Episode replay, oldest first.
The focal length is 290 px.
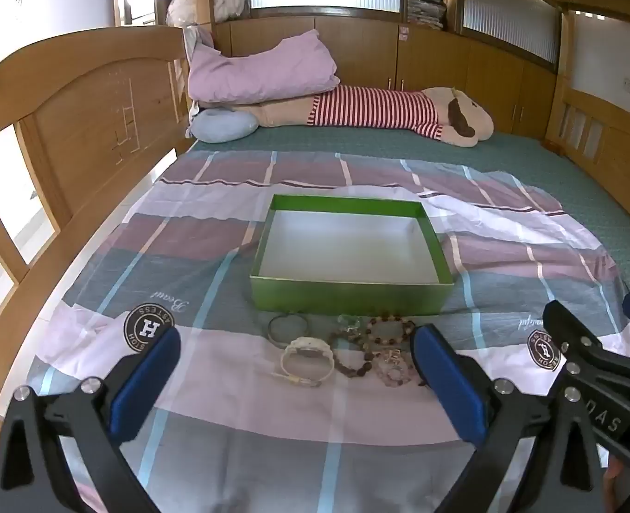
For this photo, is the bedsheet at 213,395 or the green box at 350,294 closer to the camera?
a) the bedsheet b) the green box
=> a
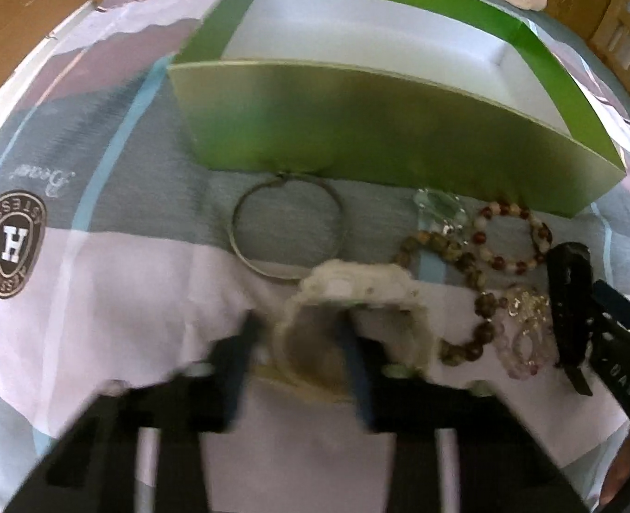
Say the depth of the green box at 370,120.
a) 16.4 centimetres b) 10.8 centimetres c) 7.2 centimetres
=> b
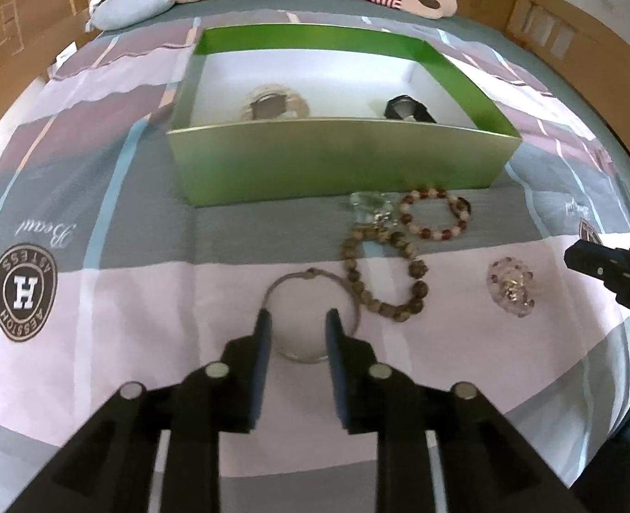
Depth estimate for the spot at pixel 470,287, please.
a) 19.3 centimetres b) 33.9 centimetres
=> a
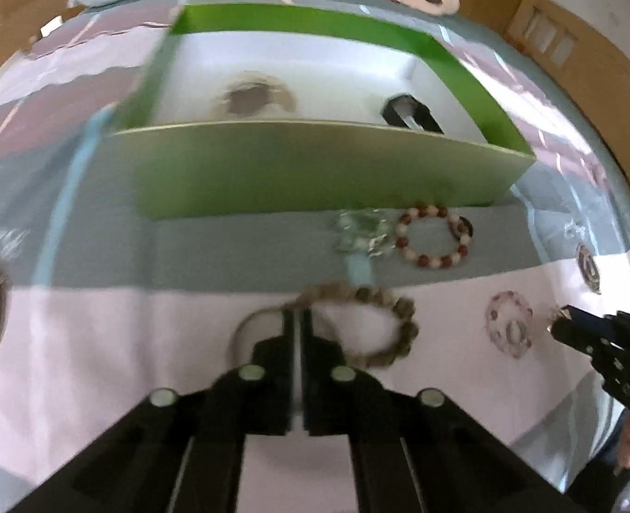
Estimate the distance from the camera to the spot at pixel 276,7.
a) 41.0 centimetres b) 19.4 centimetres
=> b
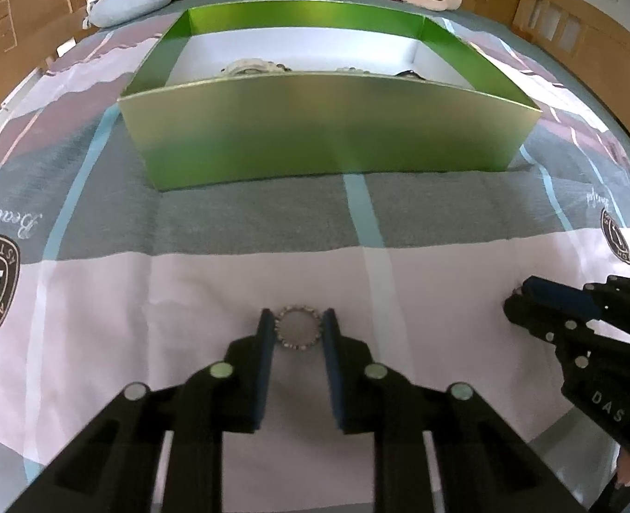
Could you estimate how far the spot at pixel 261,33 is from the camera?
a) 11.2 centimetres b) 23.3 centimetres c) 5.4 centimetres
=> b
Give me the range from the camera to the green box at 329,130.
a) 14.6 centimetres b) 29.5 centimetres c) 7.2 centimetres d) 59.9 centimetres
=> a
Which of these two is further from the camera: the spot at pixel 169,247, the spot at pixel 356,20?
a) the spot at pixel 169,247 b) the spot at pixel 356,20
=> b
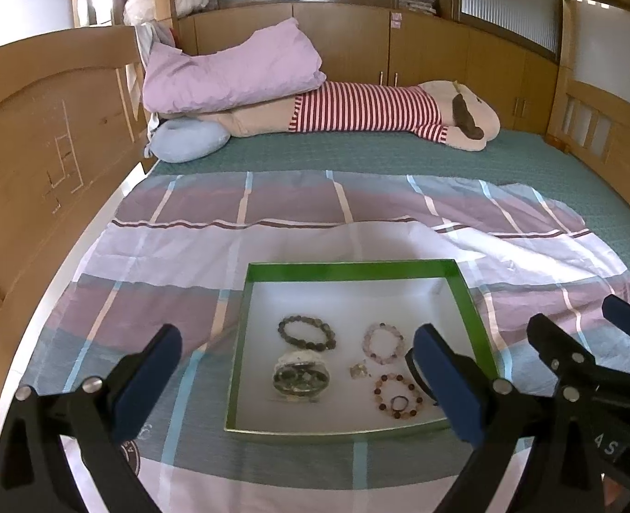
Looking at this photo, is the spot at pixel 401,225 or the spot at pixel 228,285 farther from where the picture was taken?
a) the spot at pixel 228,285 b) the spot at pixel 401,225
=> b
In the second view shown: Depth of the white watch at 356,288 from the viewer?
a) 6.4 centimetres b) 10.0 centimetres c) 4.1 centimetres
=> b
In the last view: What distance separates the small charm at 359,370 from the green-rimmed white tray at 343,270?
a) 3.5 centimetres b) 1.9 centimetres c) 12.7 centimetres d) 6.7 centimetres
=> c
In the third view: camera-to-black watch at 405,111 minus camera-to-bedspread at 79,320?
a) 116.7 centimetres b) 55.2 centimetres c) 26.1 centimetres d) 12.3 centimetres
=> d
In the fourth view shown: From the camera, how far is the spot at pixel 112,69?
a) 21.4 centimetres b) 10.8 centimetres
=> a
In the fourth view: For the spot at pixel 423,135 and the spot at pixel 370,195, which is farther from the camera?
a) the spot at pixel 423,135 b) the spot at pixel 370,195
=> b
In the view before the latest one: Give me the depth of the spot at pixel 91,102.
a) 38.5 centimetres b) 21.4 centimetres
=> b
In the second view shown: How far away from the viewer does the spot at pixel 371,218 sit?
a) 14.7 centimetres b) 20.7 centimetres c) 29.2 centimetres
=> a
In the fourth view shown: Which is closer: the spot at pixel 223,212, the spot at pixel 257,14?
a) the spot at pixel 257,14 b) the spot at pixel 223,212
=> b
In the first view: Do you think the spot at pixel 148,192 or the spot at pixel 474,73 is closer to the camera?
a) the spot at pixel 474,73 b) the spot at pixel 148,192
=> b
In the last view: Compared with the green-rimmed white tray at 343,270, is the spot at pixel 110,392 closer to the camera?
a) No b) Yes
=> b
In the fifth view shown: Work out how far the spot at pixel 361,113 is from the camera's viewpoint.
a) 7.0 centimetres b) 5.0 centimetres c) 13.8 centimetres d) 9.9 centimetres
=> c
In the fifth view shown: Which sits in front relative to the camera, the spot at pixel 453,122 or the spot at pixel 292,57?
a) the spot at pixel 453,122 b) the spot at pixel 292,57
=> a
